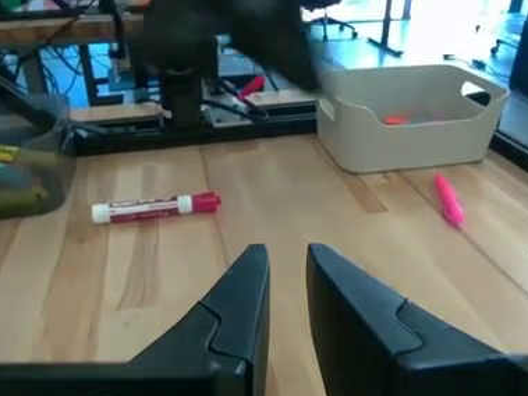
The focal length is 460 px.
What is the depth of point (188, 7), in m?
0.26
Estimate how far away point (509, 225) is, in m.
0.41
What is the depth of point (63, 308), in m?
0.34
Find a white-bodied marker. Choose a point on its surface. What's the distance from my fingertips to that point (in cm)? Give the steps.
Where the fingertips would meet: at (296, 267), depth ≈ 10.9 cm
White-bodied marker: at (155, 208), depth ≈ 43.0 cm
Ahead = object depth − fingertip depth = 43.0 − 10.9 = 32.1 cm
Right of the fingertips ≈ -10.2 cm
Down from the fingertips ≈ -0.1 cm
Total distance = √(ahead² + right² + down²) = √(32.1² + (-10.2)² + (-0.1)²) = 33.7 cm
